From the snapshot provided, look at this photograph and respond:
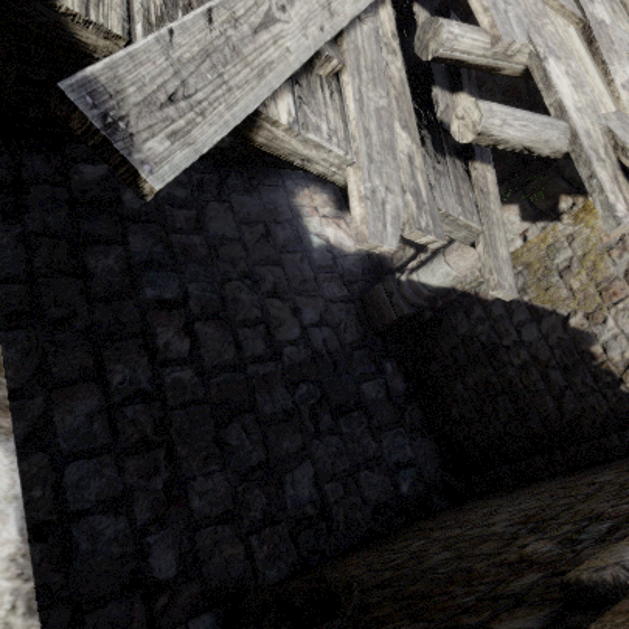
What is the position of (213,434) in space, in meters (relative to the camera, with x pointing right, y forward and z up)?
(-1.72, 8.53, -2.07)

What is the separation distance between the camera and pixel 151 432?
8032 millimetres

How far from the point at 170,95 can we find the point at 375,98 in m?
2.26

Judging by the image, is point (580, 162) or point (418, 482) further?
point (418, 482)

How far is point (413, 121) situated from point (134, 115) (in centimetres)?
327

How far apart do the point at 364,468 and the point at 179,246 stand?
5781 millimetres

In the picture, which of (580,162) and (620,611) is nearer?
(620,611)

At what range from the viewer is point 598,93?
5.32 metres

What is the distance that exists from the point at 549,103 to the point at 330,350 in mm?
6851

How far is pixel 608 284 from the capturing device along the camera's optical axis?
27.4ft

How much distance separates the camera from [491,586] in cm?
333

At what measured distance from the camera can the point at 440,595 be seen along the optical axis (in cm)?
364

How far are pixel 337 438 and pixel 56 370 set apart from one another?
16.8 ft

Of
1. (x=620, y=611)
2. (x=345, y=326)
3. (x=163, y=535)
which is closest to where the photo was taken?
(x=620, y=611)

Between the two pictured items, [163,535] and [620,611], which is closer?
[620,611]

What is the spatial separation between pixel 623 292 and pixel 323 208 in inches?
289

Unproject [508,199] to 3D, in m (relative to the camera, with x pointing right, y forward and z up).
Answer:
(3.59, 9.14, 2.10)

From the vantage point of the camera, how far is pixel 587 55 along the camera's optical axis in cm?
562

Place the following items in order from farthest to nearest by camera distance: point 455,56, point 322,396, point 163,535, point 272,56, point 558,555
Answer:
point 322,396, point 163,535, point 455,56, point 558,555, point 272,56

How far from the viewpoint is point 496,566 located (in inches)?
152

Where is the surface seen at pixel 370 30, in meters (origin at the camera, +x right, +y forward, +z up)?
(0.50, 4.45, 2.50)

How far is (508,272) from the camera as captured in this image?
5.76 metres

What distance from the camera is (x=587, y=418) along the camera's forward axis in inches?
341
